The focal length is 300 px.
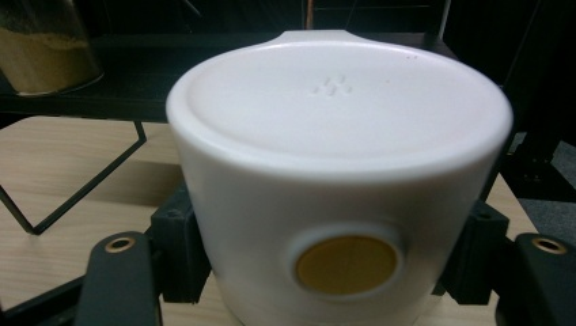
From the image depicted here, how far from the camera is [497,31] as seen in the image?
1716 mm

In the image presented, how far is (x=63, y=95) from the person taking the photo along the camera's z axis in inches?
7.25

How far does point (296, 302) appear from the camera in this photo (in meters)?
0.062

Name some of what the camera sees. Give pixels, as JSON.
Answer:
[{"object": "white cup", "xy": [337, 169]}]

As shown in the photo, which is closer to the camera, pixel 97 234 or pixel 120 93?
pixel 120 93

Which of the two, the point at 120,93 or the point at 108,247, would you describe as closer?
the point at 108,247

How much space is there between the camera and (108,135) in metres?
0.449

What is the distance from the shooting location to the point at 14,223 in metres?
0.298

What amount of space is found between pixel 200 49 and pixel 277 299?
0.816ft

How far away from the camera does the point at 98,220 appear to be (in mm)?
299

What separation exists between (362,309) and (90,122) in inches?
21.91

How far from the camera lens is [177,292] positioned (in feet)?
0.241

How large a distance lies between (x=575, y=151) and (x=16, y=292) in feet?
5.811

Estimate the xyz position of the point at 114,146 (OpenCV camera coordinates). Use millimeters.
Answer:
(-248, -24, 422)

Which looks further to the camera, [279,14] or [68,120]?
[279,14]

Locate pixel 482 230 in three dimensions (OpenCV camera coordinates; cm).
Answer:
(4.5, 1.6, 6.8)

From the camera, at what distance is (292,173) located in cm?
4.4

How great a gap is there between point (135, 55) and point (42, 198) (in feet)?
0.684
